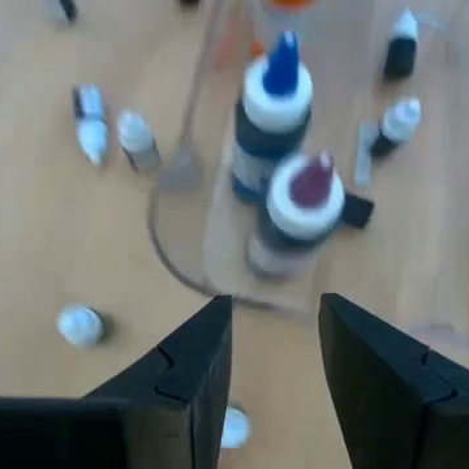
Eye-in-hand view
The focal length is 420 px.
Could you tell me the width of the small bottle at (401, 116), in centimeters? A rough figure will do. 2
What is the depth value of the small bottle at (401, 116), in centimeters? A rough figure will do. 23
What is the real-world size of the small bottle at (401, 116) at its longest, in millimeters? 41
